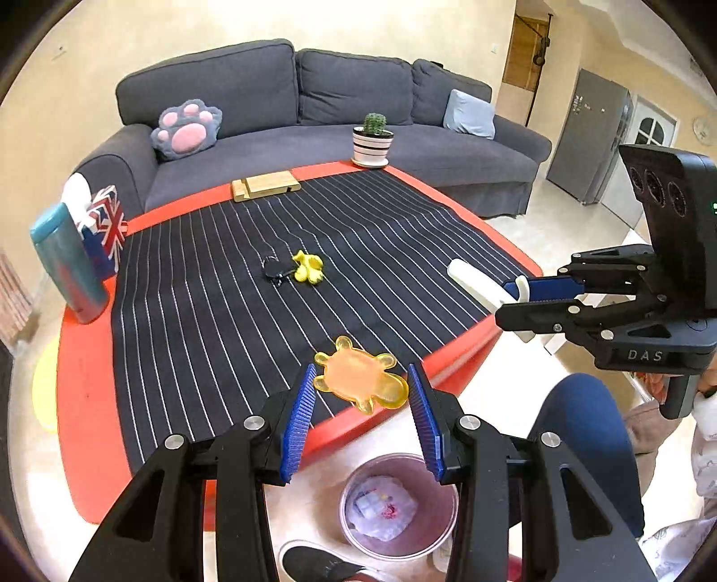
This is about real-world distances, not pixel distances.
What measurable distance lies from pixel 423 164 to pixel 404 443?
0.944 m

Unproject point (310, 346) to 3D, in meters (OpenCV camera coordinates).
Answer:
(-0.049, 0.042, 0.261)

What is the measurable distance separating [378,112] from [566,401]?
1399 millimetres

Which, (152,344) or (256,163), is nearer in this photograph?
(152,344)

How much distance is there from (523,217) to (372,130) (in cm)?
158.9

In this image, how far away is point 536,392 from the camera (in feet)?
2.474

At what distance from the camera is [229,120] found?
0.844 m

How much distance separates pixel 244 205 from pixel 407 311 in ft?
1.120

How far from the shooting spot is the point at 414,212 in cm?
45.6

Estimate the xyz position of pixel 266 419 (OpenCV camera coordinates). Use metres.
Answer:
(-0.030, 0.037, 0.080)

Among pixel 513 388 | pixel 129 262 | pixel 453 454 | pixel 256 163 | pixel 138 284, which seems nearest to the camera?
pixel 453 454

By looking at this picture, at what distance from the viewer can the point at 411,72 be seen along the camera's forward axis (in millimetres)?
1086

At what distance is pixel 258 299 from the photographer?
0.294m

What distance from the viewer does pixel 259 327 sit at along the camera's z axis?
0.883 feet

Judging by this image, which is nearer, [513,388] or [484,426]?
[484,426]

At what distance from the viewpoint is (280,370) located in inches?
9.44

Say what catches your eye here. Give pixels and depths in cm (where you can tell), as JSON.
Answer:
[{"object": "Union Jack tissue box", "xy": [107, 228]}, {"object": "red table", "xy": [85, 381]}, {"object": "wooden stand", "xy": [265, 185], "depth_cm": 46.3}, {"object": "black key fob", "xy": [274, 269], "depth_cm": 31.3}, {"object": "grey sofa", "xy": [313, 98], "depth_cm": 98.5}, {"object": "teal bottle", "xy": [67, 264]}]

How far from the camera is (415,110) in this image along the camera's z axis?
1244 millimetres
